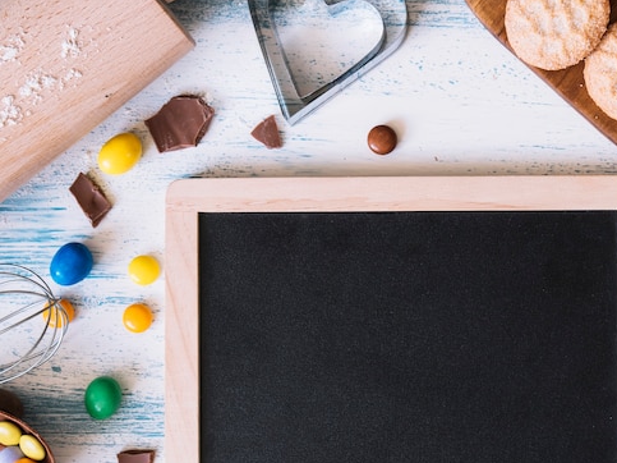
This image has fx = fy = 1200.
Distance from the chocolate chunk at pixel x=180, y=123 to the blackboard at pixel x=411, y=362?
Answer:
142 mm
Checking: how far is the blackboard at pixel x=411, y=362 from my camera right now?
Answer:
505 mm
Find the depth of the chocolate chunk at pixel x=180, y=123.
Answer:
512 mm
